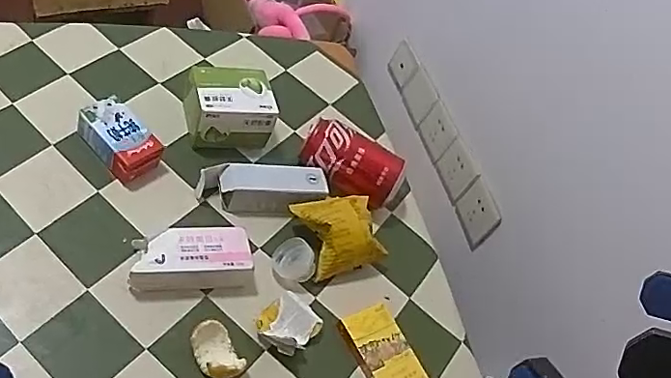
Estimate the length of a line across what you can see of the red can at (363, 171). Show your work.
Physical span ≈ 11.5 cm
Edge pixels: (307, 138), (399, 193)
Span in pixels = sqrt((399 - 307)^2 + (193 - 138)^2) = 107 px
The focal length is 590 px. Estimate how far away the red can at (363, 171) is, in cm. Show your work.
Distance = focal length * physical span / span in pixels = 590 * 11.5 / 107 = 63.4 cm
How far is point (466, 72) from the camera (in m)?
0.989
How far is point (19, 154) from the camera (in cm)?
56.8
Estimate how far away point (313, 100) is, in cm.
74.2
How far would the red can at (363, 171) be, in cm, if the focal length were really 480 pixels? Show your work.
Distance = focal length * physical span / span in pixels = 480 * 11.5 / 107 = 51.6 cm
